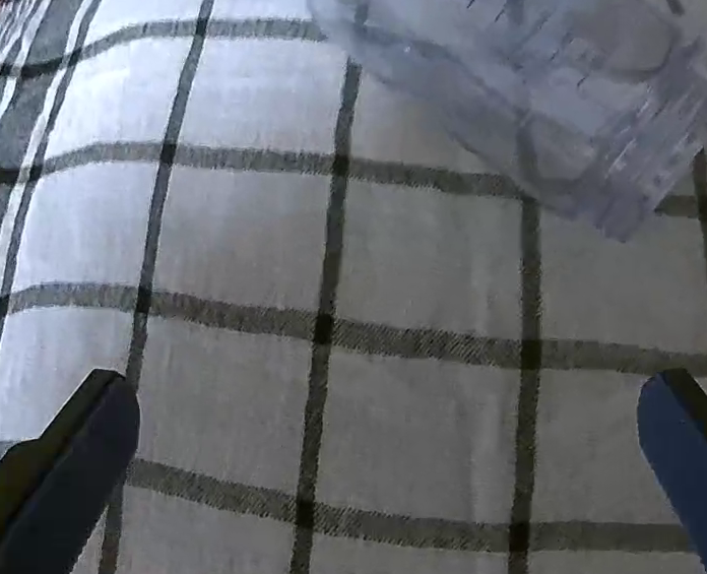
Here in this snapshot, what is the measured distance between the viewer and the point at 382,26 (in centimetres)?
16.4

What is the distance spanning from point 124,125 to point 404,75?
0.361 ft

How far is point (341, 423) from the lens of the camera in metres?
0.175

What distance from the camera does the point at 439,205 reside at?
0.192m

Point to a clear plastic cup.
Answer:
(510, 47)

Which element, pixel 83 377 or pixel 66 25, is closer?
pixel 83 377

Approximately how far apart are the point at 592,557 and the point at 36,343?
0.607 ft

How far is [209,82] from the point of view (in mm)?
217

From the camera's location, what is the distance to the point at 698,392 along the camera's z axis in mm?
91

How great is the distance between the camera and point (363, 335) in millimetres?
182

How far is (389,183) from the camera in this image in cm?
19.7

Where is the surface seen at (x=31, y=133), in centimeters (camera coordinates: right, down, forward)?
(-13.0, -5.7, 22.2)

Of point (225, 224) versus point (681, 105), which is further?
point (225, 224)

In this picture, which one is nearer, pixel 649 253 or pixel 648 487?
pixel 648 487

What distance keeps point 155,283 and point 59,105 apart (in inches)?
3.71

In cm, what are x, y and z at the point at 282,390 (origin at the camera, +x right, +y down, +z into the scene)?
(-2.1, 3.0, 17.9)

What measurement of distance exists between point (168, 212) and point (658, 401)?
162mm

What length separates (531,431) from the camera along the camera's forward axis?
167 mm
